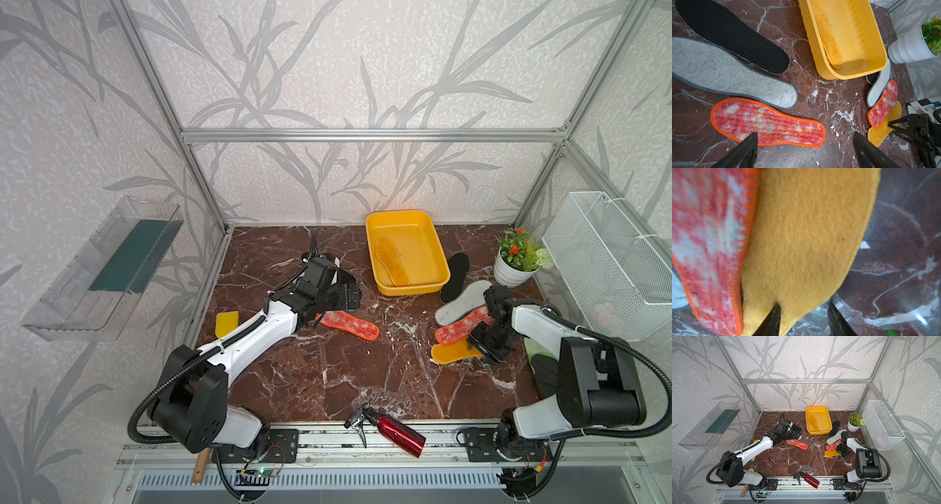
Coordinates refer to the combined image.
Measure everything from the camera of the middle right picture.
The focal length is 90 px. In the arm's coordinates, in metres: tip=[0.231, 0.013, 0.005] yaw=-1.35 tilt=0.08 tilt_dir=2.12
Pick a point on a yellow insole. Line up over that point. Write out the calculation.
Yellow insole: pixel (803, 233)
Spot straight below the gripper: (803, 306)
Offset right in the picture ≈ -0.001 m
Offset up in the picture ≈ 0.071 m
Picture right, in the arm's axes = (cos(yaw), sin(yaw)) = (cos(-1.35), sin(-1.35)) = (0.219, -0.976)
Picture up, in the arm's axes = (-sin(yaw), cos(yaw)) = (0.976, 0.219)
Move = offset right × picture right + offset up × picture up = -0.001 × (0.219, -0.976) + 0.071 × (0.976, 0.219) = (0.069, 0.017) m
Target = tip + move = (0.231, 0.013) + (0.069, 0.017) = (0.300, 0.030) m
Length of the move = √(0.069² + 0.017²) = 0.071 m
Lined up already (within 0.02 m)? 0.071 ≥ 0.02, so no
